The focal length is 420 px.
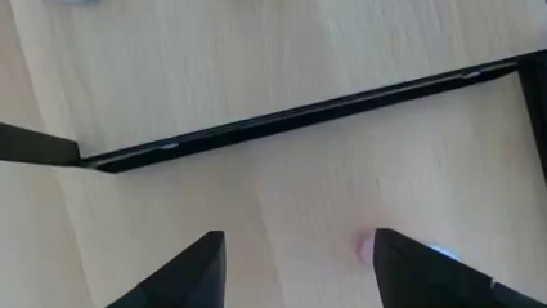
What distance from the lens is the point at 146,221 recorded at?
209 millimetres

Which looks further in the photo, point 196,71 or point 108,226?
point 108,226

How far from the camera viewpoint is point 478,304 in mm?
67

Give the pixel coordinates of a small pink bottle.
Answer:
[364, 248]

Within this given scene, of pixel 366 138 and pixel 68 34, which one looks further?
pixel 366 138

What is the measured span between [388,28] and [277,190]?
0.091 metres

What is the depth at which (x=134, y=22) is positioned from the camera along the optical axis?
16.5 centimetres

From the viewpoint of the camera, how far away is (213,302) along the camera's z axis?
0.088m

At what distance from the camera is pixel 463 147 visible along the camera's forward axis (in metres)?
0.217

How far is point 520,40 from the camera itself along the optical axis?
17.3 centimetres

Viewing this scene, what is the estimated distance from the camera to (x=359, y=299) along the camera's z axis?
0.212m

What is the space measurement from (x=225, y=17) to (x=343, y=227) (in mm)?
116

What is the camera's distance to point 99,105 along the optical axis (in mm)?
162

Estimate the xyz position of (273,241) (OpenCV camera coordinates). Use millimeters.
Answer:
(0, 45, 212)

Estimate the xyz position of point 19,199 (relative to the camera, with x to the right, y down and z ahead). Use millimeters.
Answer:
(-129, 23, 207)

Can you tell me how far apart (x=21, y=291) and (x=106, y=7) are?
148 millimetres

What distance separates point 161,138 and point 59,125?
7.9 cm
